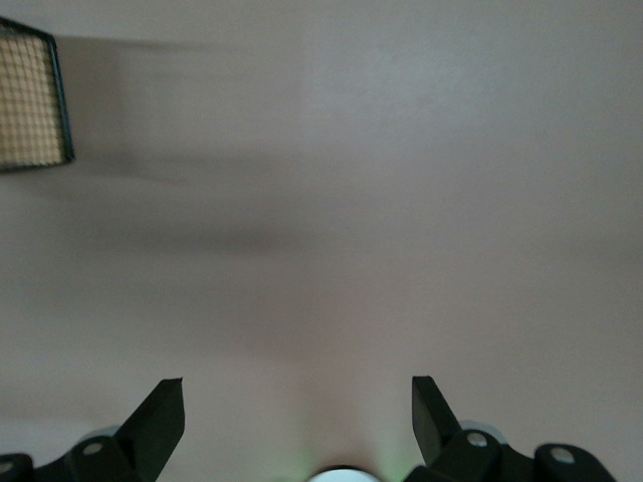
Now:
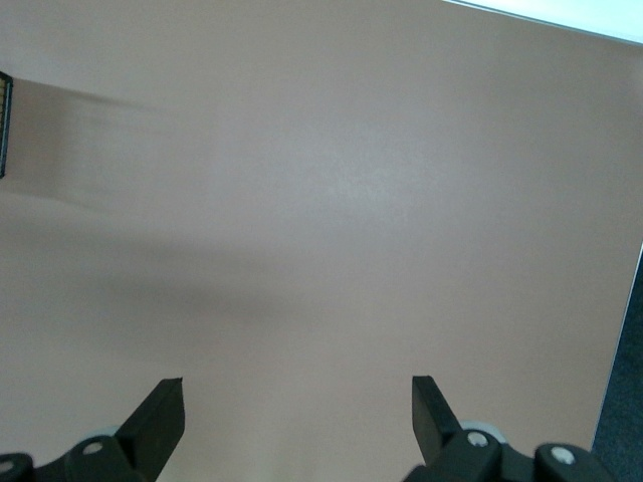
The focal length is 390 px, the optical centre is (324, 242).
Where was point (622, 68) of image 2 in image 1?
out of view
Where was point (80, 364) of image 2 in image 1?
[196, 345]
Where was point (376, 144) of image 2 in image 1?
[511, 48]
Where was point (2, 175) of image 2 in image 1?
[72, 157]
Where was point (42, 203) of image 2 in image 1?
[121, 183]
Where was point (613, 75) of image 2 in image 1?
out of view
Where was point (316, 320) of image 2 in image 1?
[444, 276]
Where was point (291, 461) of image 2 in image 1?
hidden
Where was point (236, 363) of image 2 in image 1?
[357, 329]
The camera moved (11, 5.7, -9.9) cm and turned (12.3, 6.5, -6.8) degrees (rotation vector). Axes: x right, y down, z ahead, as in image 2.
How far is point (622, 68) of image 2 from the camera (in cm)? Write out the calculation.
In image 1: out of view, so can't triangulate
Estimated depth: about 65.4 cm
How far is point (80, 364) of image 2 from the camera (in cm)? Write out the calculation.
In image 1: (196, 345)
Lens distortion: small
Corrected for the turn = (196, 345) rotated by (-12.3, -6.5, 6.8) degrees = (113, 428)
Shift in y = 428 - 364 = 64 px
Pixels from centre = 428 - 242 = 186 px
Depth = (focal length * move down - pixels from centre * move ahead) / shift = (390 * 5.7 - 186 * (-9.9)) / 64 = (2223 - (-1841.4)) / 64 = 4064.4 / 64 = 63.5 cm
